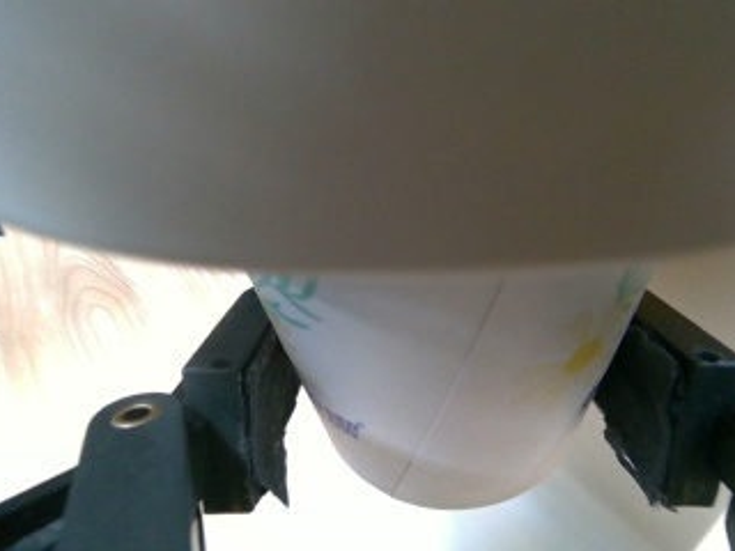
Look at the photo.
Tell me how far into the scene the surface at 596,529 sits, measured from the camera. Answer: 15.4 cm
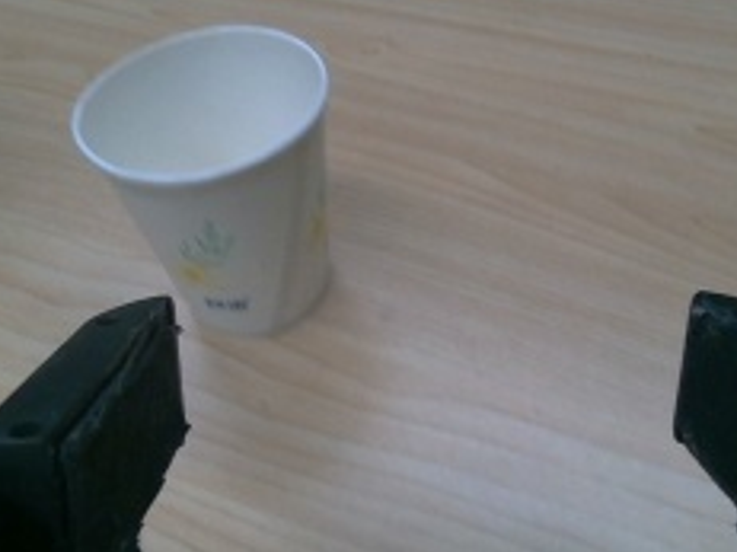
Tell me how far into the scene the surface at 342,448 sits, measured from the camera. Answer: 21.1 cm
